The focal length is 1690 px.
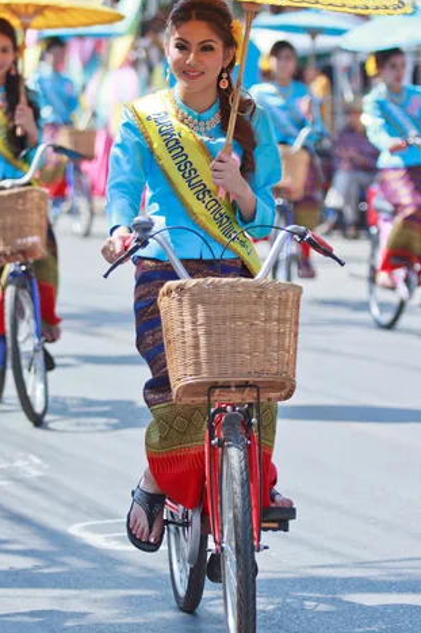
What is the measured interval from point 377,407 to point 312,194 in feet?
16.4

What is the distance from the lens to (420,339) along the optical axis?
38.5ft

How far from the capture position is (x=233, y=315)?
466 cm

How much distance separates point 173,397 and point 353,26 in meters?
11.3

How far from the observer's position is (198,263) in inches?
213

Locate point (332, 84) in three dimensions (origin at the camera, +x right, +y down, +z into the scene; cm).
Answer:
(168, -319, 2324)

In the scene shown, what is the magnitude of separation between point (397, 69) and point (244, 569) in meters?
7.66

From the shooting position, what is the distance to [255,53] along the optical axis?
47.2ft

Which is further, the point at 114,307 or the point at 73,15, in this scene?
the point at 114,307

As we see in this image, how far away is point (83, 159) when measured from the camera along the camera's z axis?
28.5ft

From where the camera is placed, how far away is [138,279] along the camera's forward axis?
543 centimetres

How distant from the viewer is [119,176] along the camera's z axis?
17.8 ft

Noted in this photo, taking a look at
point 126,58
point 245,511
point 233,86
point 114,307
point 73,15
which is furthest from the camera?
point 126,58

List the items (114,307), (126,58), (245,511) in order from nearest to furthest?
(245,511), (114,307), (126,58)

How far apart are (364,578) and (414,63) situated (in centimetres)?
1408

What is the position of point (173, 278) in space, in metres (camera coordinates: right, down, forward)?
(-0.12, -0.12, 5.39)

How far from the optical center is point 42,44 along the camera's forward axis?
22365 millimetres

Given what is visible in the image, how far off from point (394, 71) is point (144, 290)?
674 cm

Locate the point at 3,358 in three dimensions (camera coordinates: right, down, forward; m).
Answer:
(-1.09, 0.22, 8.93)

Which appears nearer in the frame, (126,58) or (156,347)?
(156,347)

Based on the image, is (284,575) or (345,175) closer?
(284,575)

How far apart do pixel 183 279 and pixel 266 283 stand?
245 millimetres

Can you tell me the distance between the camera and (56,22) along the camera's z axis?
9811 millimetres
